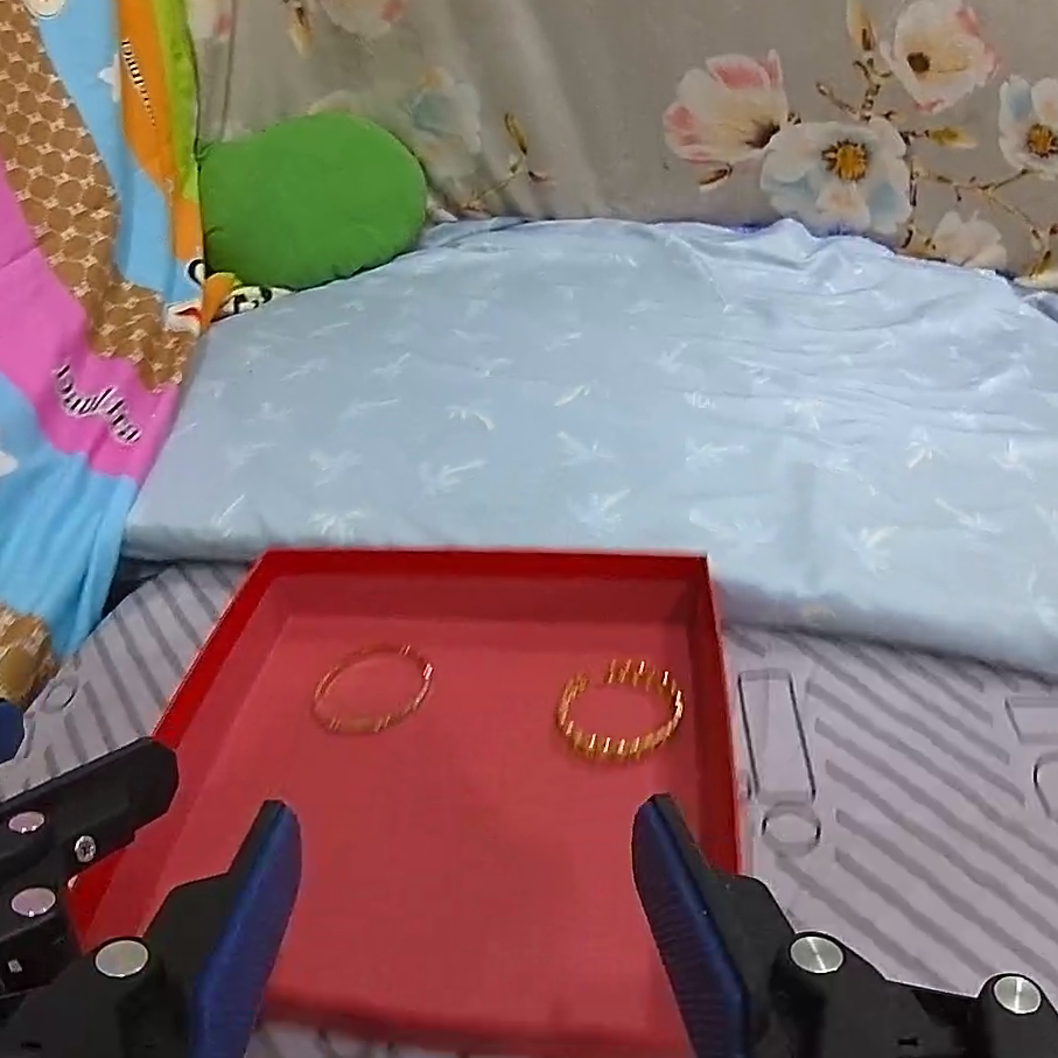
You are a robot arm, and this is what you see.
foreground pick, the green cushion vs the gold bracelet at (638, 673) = the gold bracelet
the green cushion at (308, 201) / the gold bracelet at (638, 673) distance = 83.8 cm
